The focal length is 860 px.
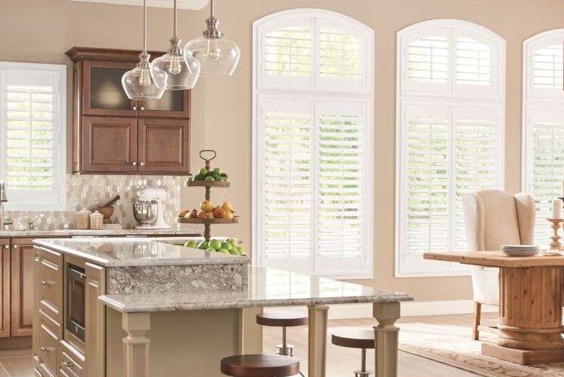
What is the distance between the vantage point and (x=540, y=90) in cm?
882

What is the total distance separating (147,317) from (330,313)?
502 centimetres

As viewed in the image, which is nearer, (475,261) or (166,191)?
(475,261)

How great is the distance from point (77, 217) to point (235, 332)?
3.65 meters

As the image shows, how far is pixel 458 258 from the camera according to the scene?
5.98 metres

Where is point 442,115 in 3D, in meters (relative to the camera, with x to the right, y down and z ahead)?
(1.57, -0.71, 8.45)

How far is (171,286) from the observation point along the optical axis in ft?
11.9

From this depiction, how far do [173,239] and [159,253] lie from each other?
68.2 inches

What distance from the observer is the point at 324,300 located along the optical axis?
11.1 feet

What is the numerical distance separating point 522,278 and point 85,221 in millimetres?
3440

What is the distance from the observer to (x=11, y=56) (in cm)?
696

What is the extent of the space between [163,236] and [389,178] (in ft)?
8.06

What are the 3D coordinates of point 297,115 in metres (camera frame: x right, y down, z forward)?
(0.14, -0.67, 7.90)

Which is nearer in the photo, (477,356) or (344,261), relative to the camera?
(477,356)

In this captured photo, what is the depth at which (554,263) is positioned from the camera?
18.5 feet

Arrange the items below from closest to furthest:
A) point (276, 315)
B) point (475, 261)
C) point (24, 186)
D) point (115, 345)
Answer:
point (115, 345) < point (276, 315) < point (475, 261) < point (24, 186)

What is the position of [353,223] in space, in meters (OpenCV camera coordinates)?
(0.67, 0.33, 8.11)

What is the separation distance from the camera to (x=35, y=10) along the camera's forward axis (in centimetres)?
704

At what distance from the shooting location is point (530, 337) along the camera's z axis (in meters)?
5.99

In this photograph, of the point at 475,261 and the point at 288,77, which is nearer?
the point at 475,261

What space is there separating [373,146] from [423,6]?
1.46 m

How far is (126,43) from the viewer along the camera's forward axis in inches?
286

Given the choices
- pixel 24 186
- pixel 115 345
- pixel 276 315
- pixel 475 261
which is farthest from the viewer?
pixel 24 186
